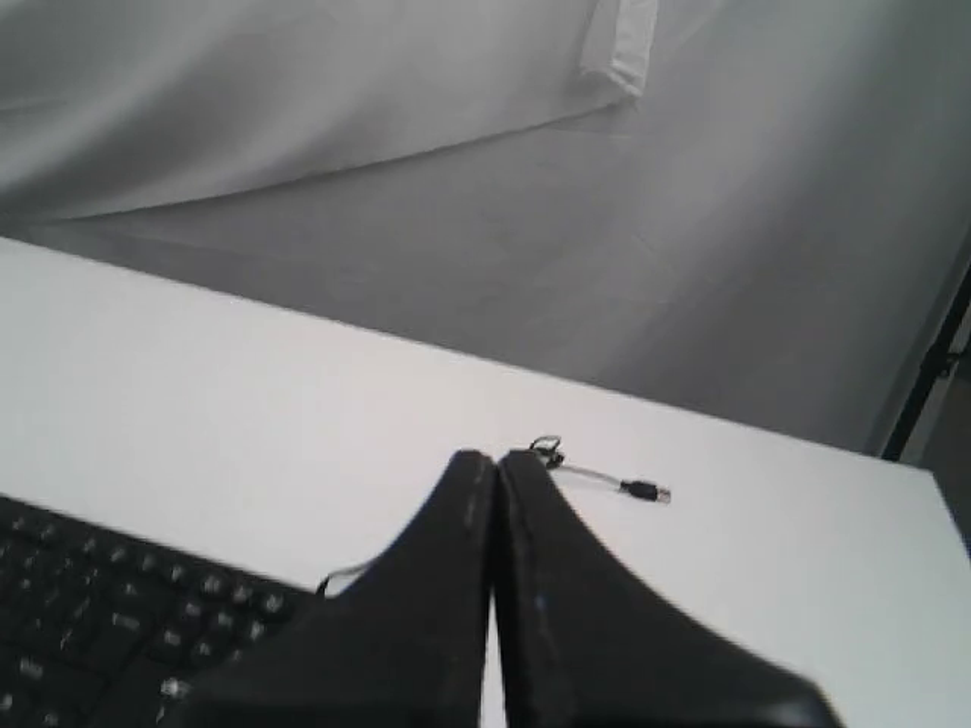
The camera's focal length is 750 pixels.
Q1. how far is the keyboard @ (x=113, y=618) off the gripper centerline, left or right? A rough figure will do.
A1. left 200mm

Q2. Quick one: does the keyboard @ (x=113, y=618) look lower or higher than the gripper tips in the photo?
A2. lower

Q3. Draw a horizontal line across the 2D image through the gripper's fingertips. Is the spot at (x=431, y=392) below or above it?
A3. above

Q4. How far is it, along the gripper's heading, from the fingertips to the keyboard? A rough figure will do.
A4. roughly 231mm

